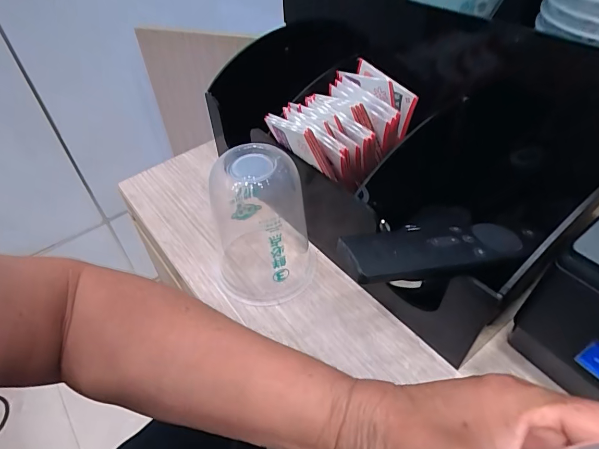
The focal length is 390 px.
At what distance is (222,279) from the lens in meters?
0.328

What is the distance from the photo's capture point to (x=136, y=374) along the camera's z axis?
22.0 cm

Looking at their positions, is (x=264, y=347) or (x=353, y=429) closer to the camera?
(x=353, y=429)

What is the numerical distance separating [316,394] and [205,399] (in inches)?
2.52

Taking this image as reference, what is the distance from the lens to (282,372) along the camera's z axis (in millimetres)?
212

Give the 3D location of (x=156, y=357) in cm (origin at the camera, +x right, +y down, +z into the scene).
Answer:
(-8.3, 7.7, 22.0)

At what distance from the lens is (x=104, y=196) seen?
162.8 cm

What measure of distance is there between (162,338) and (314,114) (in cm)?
18.6

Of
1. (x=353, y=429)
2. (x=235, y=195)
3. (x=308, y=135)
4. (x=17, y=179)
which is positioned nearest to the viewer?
(x=353, y=429)

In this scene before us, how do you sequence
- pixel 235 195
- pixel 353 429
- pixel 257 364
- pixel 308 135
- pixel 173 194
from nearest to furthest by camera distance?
pixel 353 429
pixel 257 364
pixel 308 135
pixel 235 195
pixel 173 194

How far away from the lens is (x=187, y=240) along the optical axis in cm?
36.4

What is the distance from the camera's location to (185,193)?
41.0 cm

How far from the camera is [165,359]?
0.219m

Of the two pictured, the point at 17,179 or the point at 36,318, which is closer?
the point at 36,318

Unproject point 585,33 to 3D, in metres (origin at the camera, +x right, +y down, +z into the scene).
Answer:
(0.152, -0.103, 0.225)

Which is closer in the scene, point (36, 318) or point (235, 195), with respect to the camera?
point (36, 318)

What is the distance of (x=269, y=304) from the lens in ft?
1.017

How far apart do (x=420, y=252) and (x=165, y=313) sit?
16.2 centimetres

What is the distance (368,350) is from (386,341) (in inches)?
0.58

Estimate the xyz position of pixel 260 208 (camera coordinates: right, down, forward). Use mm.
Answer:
(-35, -15, 346)

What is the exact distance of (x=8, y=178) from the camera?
1299 millimetres

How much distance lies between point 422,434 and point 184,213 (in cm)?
29.5

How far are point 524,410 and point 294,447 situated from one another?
0.362 ft
